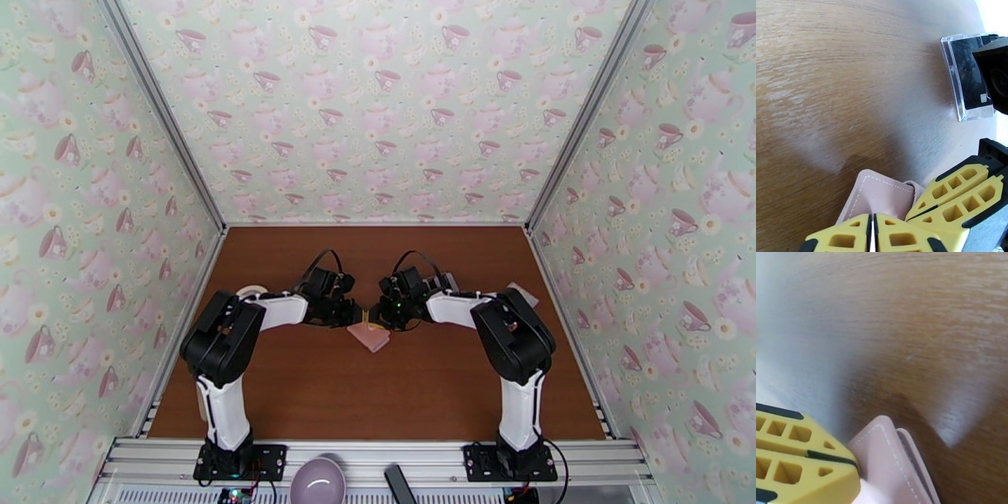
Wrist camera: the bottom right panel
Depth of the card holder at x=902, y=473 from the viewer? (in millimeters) 86
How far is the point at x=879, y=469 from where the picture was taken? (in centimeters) 9.4
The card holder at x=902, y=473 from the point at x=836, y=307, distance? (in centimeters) 8.2
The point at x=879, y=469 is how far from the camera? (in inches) 3.7
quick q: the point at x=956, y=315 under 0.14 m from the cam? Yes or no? Yes.
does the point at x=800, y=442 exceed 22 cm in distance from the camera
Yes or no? No.
